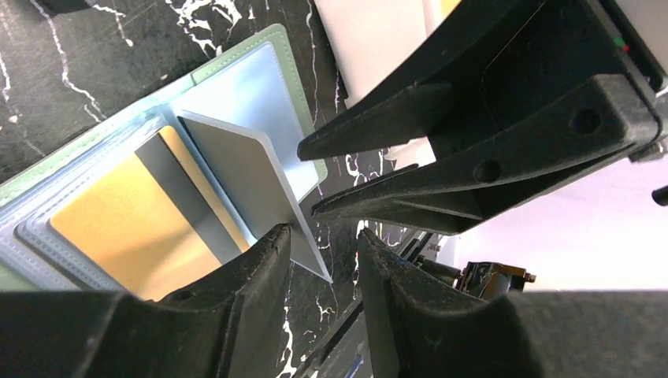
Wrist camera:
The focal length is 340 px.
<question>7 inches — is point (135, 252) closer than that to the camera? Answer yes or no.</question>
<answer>yes</answer>
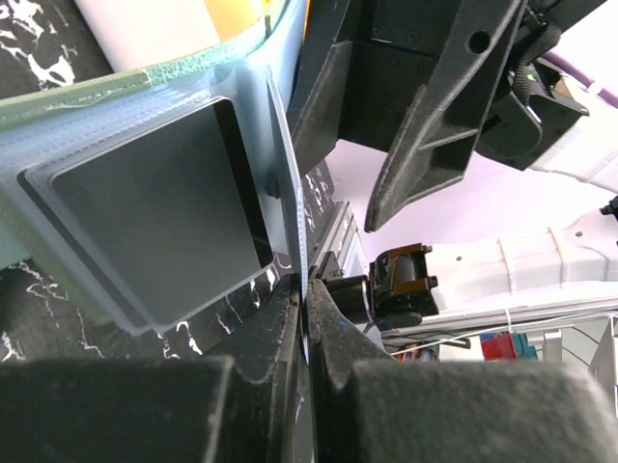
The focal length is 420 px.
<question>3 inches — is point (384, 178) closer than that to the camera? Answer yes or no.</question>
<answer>no</answer>
